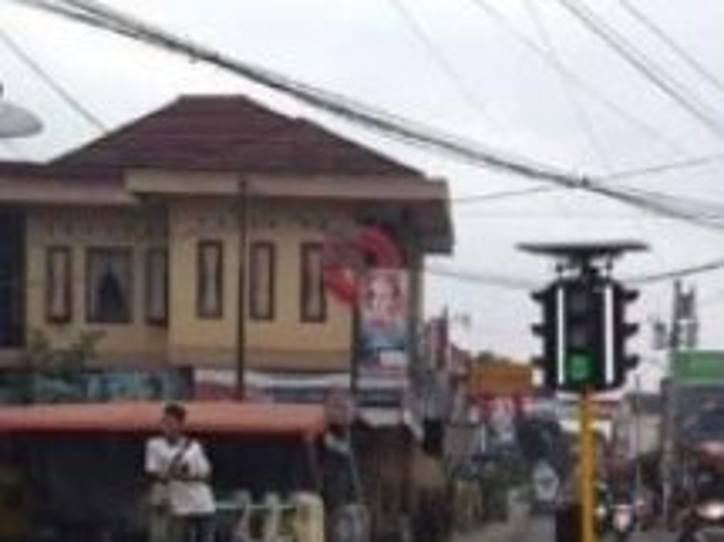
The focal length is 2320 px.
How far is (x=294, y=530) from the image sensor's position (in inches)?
737

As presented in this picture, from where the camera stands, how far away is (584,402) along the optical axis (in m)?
8.87

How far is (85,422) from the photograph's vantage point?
1774cm

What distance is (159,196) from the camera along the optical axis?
2097 cm

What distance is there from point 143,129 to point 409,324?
17.8ft

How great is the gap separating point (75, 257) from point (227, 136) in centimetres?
176

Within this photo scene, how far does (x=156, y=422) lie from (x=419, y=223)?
271 inches

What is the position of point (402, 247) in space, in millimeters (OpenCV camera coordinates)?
(406, -237, 23314)

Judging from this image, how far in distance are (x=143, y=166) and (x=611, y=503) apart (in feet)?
21.0

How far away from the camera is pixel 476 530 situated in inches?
1299

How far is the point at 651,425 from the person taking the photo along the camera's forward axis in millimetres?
47457

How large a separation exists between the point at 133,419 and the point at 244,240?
359 cm

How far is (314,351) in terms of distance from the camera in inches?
897

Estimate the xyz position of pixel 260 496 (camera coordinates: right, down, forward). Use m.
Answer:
(-0.82, 1.82, 18.83)

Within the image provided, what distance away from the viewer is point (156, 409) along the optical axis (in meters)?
18.3

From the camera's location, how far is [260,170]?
21572 millimetres

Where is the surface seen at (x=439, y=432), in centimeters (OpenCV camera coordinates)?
(97, 202, 2905)

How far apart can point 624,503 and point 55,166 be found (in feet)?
34.6
